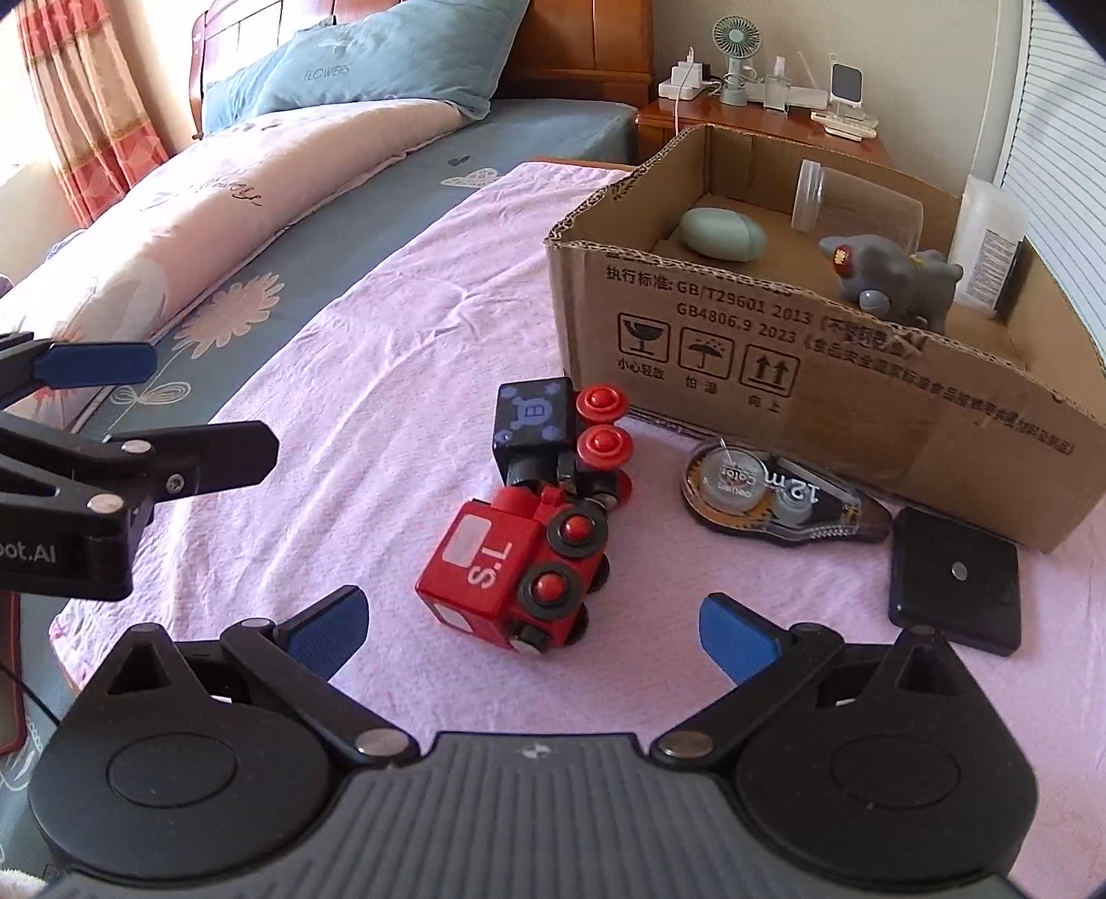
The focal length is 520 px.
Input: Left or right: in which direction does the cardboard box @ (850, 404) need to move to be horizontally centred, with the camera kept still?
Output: left
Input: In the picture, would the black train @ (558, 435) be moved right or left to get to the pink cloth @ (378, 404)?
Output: left
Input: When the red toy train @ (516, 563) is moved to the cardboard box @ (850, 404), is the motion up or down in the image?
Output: up
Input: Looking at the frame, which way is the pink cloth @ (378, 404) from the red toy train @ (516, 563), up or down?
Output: up
